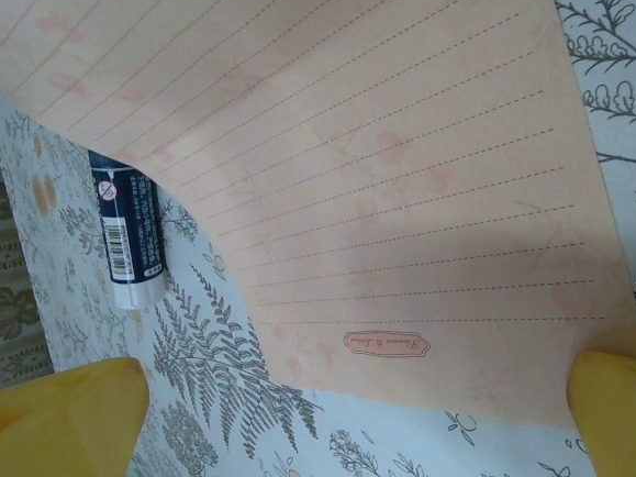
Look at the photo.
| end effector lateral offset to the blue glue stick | left by 4.2 in |
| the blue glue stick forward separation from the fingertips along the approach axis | 4.6 in |
